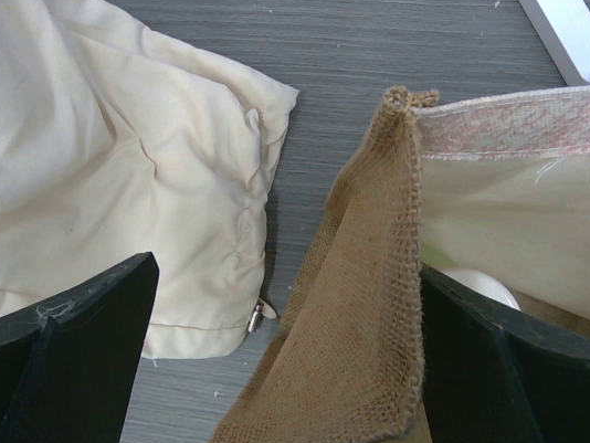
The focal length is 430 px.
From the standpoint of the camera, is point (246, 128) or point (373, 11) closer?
point (246, 128)

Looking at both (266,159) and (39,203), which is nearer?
(39,203)

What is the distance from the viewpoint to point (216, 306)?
1.059 ft

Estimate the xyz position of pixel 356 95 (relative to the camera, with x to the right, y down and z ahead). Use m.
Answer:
(0.050, -0.103, 0.355)

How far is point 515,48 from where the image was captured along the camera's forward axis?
0.347 m

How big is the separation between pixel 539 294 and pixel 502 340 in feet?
0.848

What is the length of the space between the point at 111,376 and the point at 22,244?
185mm

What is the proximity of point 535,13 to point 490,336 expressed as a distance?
0.343 m

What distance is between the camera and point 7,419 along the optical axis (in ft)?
0.223

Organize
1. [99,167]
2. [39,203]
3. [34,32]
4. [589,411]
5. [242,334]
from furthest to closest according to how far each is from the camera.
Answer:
[242,334] > [99,167] > [39,203] > [34,32] > [589,411]

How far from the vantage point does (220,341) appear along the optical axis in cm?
32.8

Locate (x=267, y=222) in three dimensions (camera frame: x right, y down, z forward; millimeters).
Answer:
(-22, 1, 354)

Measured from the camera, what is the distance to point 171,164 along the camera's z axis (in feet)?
1.036

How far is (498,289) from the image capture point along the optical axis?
0.164 metres

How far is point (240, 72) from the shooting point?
1.093 feet

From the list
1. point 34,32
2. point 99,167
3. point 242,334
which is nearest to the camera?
point 34,32

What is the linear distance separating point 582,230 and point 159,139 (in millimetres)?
281

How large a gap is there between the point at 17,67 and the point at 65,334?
0.672 ft

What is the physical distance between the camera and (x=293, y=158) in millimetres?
355

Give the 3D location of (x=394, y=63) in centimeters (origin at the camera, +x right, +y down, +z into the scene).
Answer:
(8.2, -12.9, 35.4)

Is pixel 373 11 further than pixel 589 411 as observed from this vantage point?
Yes

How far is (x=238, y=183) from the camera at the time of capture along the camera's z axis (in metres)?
0.327

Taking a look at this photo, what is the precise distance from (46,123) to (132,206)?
0.269 ft
